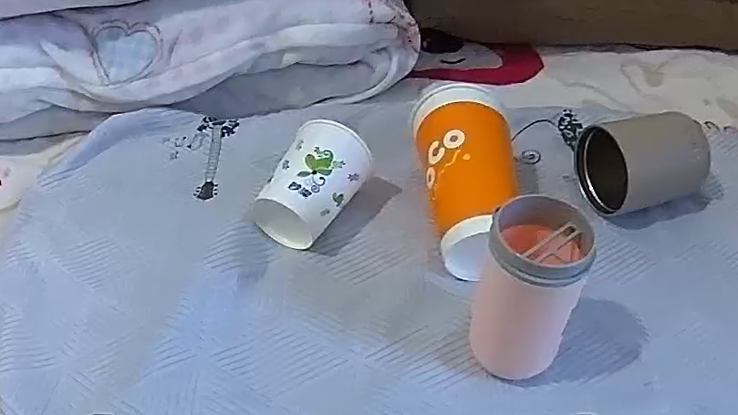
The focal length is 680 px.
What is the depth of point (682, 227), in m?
0.529
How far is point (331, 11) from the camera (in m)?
0.594
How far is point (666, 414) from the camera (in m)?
0.411
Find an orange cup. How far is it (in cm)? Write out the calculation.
Location: (462, 129)
Opposite edges: (427, 189), (514, 169)
Span in pixels = √((514 - 427)² + (189 - 169)²) = 89 px
Actual span ≈ 6.6 cm
Depth = focal length × actual span / span in pixels = 680 × 6.6 / 89 = 50.4 cm
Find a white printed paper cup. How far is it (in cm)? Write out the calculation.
Location: (325, 167)
Opposite edges: (279, 242), (348, 128)
Span in pixels = √((348 - 279)² + (242 - 128)²) = 133 px
Actual span ≈ 10.0 cm
Depth = focal length × actual span / span in pixels = 680 × 10.0 / 133 = 51.1 cm
